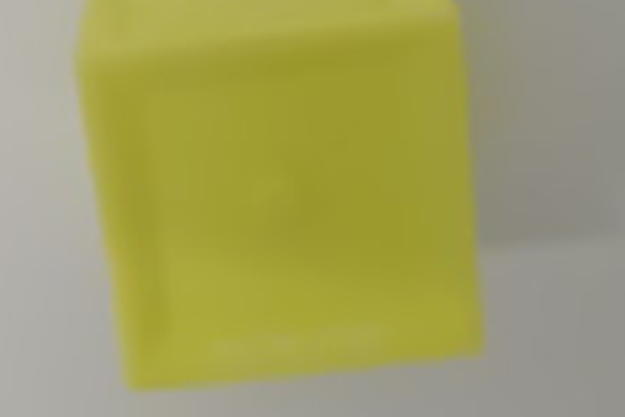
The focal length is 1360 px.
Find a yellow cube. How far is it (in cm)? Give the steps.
Position in the image: (270, 82)
Edges: (96, 178), (465, 137)
Span in the image = √((465 − 96)² + (178 − 137)²) = 371 px
Actual span ≈ 5.4 cm
Depth = focal length × actual span ÷ span in the image = 1360 × 5.4 ÷ 371 = 19.8 cm
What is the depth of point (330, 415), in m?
0.264
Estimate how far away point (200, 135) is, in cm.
19.6
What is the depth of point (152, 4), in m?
0.211
